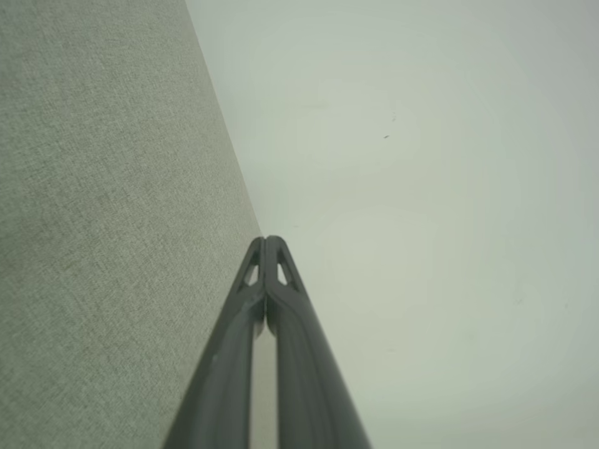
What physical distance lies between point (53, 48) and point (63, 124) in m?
0.05

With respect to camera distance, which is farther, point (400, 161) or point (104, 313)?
point (400, 161)

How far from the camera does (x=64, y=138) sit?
0.542 ft

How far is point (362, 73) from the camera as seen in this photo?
1.553ft

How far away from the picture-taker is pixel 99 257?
171mm

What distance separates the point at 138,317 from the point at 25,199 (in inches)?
3.97

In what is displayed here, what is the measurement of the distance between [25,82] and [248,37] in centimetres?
41.2

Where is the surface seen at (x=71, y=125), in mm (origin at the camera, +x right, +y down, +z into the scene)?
(-142, -63, 171)

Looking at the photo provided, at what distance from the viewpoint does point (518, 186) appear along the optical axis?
52.4 cm

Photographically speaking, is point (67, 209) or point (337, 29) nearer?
point (67, 209)

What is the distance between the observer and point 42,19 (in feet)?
0.54

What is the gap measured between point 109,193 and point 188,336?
131 mm

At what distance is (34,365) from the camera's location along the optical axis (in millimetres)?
123

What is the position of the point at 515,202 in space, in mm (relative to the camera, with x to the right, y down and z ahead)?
(350, -35, 532)

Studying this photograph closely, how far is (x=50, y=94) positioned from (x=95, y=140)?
36mm

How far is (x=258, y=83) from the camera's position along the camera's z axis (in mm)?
485

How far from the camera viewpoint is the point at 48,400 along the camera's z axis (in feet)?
0.41

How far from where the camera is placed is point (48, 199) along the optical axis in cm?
14.7

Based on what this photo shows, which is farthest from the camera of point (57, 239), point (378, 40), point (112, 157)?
point (378, 40)

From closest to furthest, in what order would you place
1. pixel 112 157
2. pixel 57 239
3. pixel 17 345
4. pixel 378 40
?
pixel 17 345 → pixel 57 239 → pixel 112 157 → pixel 378 40

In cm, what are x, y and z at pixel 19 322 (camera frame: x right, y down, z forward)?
(-13.1, 4.6, 12.0)

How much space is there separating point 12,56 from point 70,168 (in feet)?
0.21

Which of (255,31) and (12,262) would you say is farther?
(255,31)
